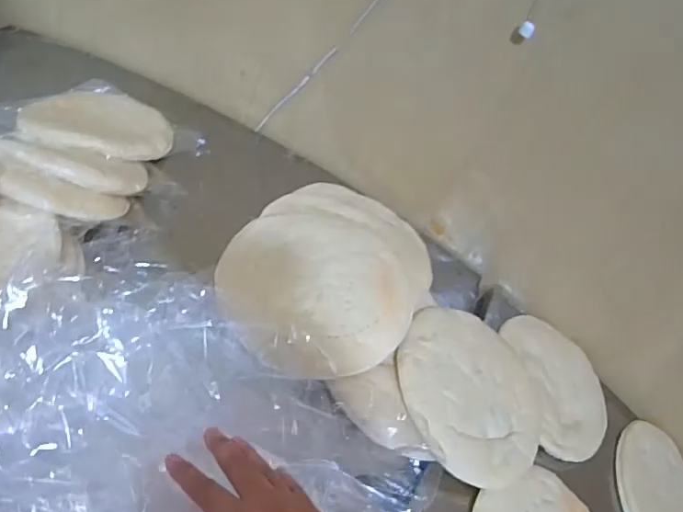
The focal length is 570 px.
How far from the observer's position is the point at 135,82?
83.3 cm

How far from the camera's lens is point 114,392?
383mm

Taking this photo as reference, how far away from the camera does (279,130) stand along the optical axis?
795mm

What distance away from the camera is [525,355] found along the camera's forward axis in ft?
2.280

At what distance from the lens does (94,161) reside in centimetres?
54.8

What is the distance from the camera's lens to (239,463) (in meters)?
0.347

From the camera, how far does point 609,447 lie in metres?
0.700

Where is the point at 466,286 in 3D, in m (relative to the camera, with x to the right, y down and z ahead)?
(0.171, 0.034, 0.758)

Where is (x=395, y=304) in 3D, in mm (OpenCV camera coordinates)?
(55, 47, 573)

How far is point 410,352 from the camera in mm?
575

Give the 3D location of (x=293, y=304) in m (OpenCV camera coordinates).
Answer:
(-0.047, 0.047, 0.547)

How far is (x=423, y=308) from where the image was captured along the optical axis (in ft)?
2.064
